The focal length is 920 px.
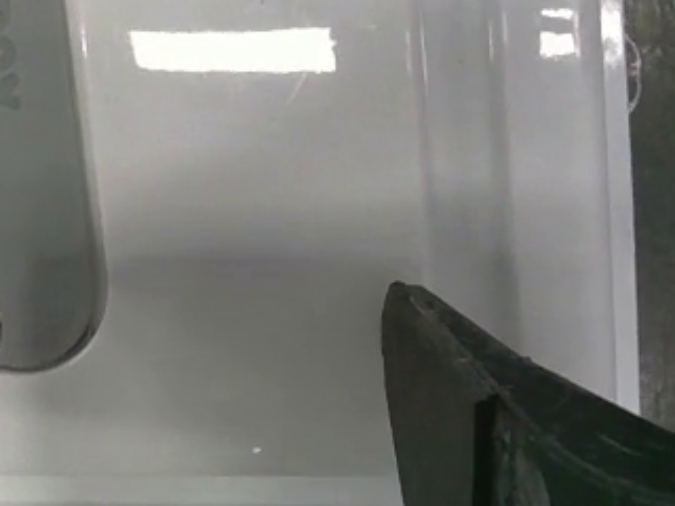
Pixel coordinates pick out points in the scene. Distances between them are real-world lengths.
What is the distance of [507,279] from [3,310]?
0.09m

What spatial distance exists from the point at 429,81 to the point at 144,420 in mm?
78

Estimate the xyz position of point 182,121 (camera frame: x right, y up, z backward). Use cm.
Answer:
(-2.6, 2.2, -15.2)

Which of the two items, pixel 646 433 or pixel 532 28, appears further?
pixel 532 28

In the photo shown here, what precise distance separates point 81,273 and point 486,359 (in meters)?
0.08

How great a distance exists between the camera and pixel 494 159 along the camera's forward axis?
5.98 inches

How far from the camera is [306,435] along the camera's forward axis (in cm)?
16.4

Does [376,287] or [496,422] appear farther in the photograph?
[376,287]

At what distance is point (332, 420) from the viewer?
16.3 centimetres

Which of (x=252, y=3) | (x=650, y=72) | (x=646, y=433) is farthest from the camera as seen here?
(x=650, y=72)

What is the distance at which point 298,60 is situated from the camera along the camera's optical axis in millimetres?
148

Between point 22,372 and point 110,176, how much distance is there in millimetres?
42

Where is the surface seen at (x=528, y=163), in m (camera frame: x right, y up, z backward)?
(0.031, 0.015, -0.153)

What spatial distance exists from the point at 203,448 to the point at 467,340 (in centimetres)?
6.9

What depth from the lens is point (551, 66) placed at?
0.15m

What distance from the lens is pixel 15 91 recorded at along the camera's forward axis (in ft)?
0.51

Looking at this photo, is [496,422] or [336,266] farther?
[336,266]

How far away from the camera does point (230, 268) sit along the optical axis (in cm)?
15.7

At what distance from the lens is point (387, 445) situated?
0.16m

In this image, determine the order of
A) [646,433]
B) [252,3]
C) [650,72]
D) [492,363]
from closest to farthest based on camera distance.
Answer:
[646,433]
[492,363]
[252,3]
[650,72]

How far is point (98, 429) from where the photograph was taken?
16.6cm

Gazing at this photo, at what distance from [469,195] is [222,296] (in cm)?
4.5

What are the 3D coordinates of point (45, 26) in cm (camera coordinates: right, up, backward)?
(-5.1, 3.9, -15.2)
